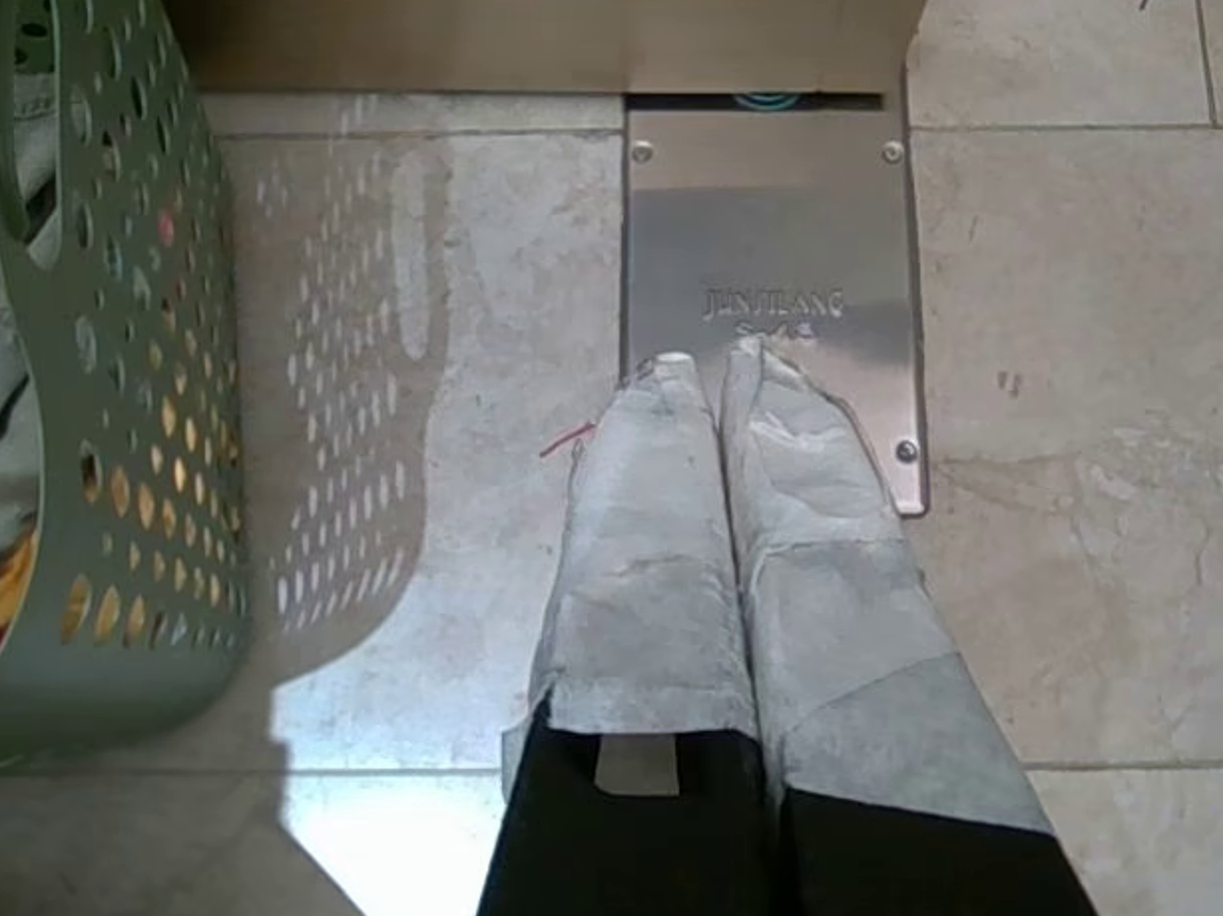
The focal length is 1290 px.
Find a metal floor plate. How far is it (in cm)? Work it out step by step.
Location: (773, 222)
Edges: (619, 308), (918, 301)
Apparent span = √((918 - 619)² + (308 - 301)²) = 299 px
Actual span ≈ 15.5 cm
Depth = focal length · actual span / apparent span = 1290 · 15.5 / 299 = 66.9 cm
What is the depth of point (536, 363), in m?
0.671
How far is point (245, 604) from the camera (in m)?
0.623
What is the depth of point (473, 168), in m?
0.692
